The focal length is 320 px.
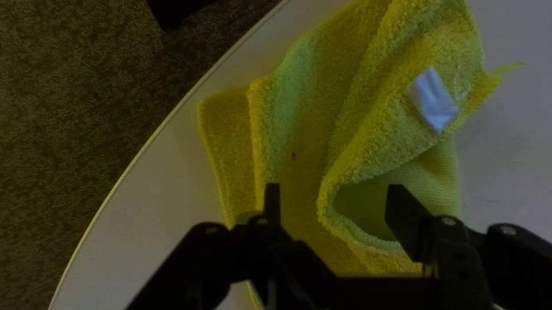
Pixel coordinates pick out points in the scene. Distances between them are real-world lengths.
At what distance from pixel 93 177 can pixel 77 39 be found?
42.3cm

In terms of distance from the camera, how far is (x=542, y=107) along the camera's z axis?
0.692 feet

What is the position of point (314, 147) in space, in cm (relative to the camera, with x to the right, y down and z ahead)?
(2.4, -0.4, 19.9)

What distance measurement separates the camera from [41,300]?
46.29 inches

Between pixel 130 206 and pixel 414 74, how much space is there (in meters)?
0.201

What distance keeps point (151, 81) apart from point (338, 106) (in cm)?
88.6

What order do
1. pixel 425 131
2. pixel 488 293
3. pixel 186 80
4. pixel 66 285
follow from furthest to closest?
pixel 186 80 → pixel 66 285 → pixel 425 131 → pixel 488 293

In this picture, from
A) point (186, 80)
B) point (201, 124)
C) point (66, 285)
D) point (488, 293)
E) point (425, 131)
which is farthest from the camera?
point (186, 80)

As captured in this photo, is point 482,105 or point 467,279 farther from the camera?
point 482,105

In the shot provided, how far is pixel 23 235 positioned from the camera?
3.616ft

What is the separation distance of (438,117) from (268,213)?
0.100m

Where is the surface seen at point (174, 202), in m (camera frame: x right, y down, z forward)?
(-0.072, 0.034, 0.228)

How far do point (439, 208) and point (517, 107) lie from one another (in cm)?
8.5

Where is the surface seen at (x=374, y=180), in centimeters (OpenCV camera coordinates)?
(5.9, 1.5, 19.4)

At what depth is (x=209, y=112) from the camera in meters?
0.201

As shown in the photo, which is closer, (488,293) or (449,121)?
(488,293)

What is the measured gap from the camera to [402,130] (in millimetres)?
162

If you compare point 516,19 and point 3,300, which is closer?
point 516,19

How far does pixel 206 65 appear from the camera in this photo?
94.6cm

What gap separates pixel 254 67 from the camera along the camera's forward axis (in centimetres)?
19.9

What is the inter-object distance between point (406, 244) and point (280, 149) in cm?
8.4

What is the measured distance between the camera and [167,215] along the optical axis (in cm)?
23.1

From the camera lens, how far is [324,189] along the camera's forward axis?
0.574ft
